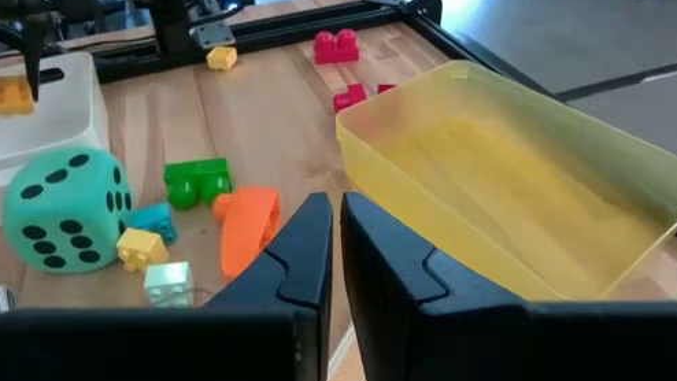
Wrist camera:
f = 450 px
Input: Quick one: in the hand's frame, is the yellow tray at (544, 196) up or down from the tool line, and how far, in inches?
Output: 5.5 inches down
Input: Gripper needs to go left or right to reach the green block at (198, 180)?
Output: Left
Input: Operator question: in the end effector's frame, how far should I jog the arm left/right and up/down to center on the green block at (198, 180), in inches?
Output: 4.3 inches left / 5.1 inches down
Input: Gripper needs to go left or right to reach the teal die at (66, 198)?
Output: Left
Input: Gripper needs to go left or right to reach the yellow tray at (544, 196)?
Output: Right
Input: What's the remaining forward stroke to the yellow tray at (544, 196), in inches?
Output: Roughly 11.0 inches
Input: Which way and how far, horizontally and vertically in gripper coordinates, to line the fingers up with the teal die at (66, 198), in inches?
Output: 7.6 inches left / 4.2 inches down
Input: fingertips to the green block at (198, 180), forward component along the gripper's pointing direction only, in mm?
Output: Roughly 293 millimetres
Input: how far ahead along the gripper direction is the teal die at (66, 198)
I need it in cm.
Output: Roughly 21.2 centimetres
